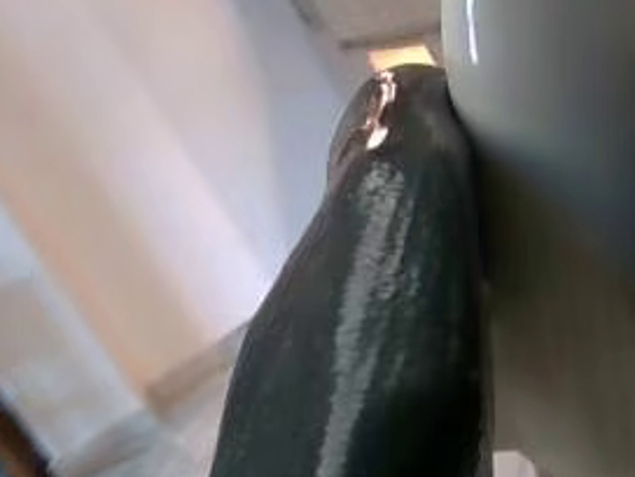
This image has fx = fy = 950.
Query: Give the depth of the spot at pixel x=559, y=319 relative to the camera. Roughly is fine.
Result: 3 inches.
Query: How far off is the spot at pixel x=524, y=223 from whoever took this picture? Roughly is fine.
Result: I'd say 3 inches.
Query: please estimate depth for the spot at pixel x=631, y=405
Roughly is fine.
Result: About 4 inches from the camera.
Query: The spot at pixel x=470, y=160 — depth? Roughly is fine.
Result: That's 3 inches.
Query: Let me know the depth of the spot at pixel x=545, y=181. Roughly is fine.
Result: I'd estimate 3 inches.
